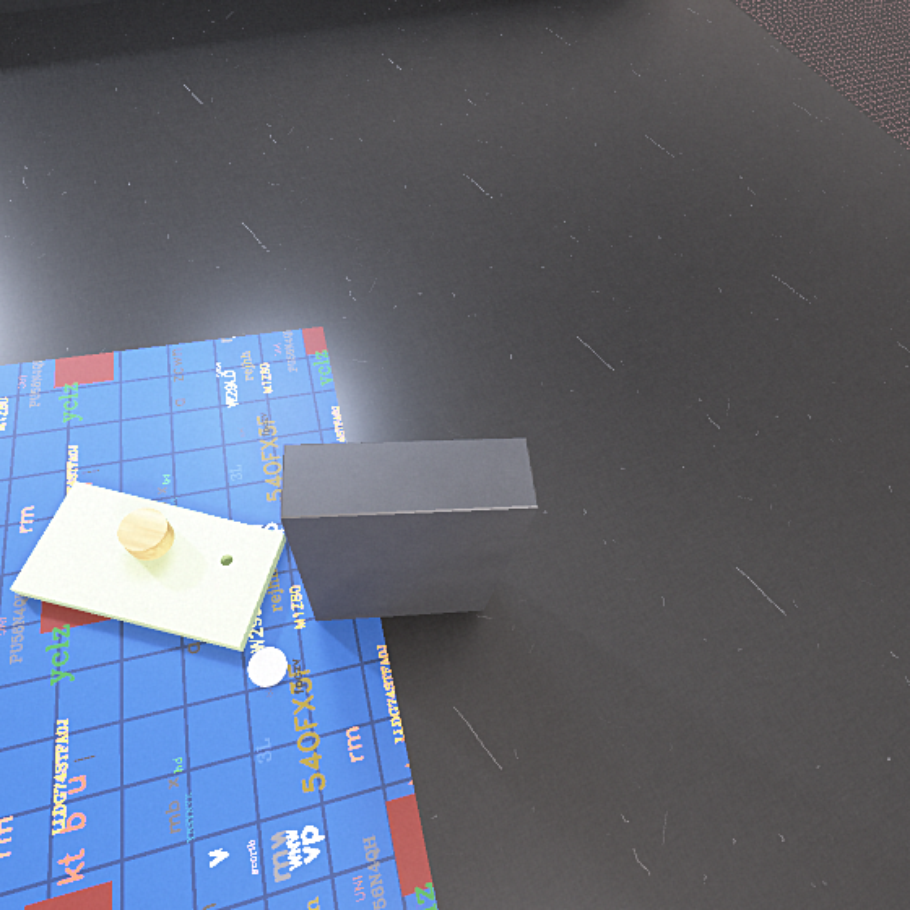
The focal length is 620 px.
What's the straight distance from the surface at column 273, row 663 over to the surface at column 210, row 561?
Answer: 3.2 in.
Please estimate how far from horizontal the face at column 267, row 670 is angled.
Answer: 0 degrees.
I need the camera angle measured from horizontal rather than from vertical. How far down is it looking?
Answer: 60 degrees.
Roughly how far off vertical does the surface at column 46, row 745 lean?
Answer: 90 degrees.
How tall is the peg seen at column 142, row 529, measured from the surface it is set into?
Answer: 0.7 in.
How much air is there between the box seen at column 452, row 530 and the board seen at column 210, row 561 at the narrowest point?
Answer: 1.1 in.
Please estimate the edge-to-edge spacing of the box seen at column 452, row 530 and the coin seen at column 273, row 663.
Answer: 1.1 in.
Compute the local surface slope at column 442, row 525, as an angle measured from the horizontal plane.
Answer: 90 degrees.
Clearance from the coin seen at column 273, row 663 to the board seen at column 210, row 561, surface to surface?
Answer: 0.3 in.
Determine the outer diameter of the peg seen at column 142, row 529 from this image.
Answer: 1.2 in.
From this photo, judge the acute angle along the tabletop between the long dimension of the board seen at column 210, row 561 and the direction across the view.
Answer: 13 degrees.
